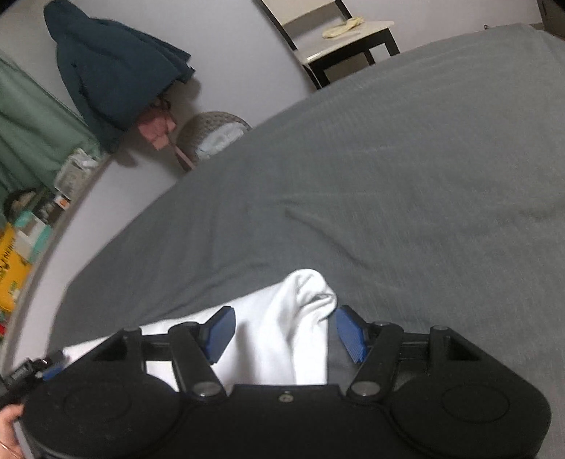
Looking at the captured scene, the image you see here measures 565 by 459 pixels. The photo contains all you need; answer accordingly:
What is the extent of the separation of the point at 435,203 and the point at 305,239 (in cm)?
10.4

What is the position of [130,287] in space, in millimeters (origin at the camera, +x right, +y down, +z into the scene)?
(-224, 82, 346)

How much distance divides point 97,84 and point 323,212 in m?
1.254

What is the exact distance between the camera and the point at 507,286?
10.8 centimetres

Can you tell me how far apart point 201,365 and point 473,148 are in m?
0.237

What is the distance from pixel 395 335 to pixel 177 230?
0.337m

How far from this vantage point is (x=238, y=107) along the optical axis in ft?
4.835

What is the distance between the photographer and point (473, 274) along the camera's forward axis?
12.5 cm

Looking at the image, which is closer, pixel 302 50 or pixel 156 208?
pixel 156 208

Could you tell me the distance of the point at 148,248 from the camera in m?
0.386

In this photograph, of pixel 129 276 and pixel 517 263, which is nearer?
pixel 517 263

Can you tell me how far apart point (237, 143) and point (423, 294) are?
389mm

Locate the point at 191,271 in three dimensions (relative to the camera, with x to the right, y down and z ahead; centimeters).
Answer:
(-9.9, 4.4, 27.7)

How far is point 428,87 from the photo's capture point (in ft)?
0.854

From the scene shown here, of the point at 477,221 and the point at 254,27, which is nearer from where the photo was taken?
the point at 477,221

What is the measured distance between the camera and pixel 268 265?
218 millimetres

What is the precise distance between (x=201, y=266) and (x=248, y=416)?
238 millimetres

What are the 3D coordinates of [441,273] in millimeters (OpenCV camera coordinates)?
(94, 25, 137)

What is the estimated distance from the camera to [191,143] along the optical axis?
1.451 m

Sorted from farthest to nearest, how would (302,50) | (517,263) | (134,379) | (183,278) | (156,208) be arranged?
(302,50)
(156,208)
(183,278)
(517,263)
(134,379)

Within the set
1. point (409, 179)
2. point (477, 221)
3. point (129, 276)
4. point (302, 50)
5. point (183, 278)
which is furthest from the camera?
point (302, 50)

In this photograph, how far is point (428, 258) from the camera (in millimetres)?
148

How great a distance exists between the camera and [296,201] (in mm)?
252
